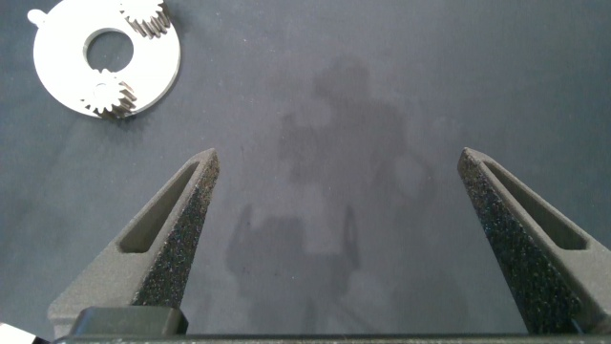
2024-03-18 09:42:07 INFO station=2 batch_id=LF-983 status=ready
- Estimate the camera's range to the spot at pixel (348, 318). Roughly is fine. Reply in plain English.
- The camera depth at the spot at pixel (348, 318) is 311 mm.
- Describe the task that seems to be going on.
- A gripper with open fingers seems to be working on an assembly of small gears.
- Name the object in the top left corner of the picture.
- A pale round plate with gears on it
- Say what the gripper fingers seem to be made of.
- They seem to be made of dark, speckled plastic.
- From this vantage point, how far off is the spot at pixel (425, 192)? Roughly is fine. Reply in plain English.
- Measured from the camera, the spot at pixel (425, 192) is 335 mm away.
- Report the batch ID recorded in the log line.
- The batch ID is LF-983.
